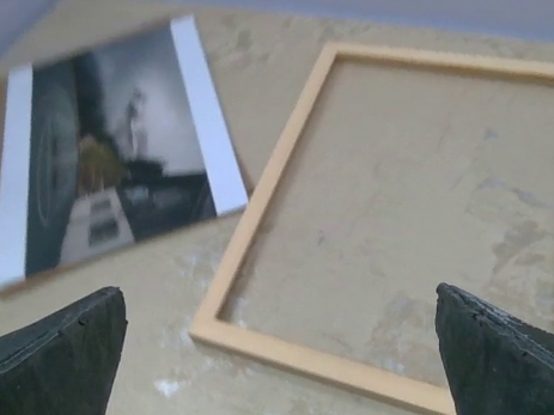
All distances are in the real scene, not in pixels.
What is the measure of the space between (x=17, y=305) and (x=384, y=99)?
1.586ft

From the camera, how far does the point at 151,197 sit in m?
0.609

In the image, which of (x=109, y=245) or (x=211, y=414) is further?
(x=109, y=245)

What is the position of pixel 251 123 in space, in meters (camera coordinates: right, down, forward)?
(-0.032, -0.106, 0.659)

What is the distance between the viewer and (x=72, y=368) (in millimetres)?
110

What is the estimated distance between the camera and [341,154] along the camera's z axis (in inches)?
23.78

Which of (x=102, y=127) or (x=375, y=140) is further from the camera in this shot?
(x=102, y=127)

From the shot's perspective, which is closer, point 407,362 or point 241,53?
point 407,362

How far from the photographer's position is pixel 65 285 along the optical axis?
563 millimetres

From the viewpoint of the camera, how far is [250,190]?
0.594 metres

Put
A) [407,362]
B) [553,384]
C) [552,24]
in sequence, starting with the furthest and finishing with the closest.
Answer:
[552,24] → [407,362] → [553,384]

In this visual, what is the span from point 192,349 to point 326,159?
0.850 feet

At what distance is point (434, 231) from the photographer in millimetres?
524

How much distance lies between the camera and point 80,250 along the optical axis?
581 mm

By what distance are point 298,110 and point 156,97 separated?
0.213 m

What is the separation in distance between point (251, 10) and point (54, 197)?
1.356 feet

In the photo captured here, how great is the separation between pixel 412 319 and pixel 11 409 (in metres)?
0.428

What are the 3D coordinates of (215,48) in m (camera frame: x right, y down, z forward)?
(-0.090, -0.234, 0.765)

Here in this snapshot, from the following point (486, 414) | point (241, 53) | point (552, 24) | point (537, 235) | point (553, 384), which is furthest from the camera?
point (241, 53)

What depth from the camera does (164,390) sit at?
475 millimetres

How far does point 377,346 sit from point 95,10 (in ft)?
2.427

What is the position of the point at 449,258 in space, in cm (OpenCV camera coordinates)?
(16.8, 5.0, 50.3)

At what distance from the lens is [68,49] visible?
829 mm
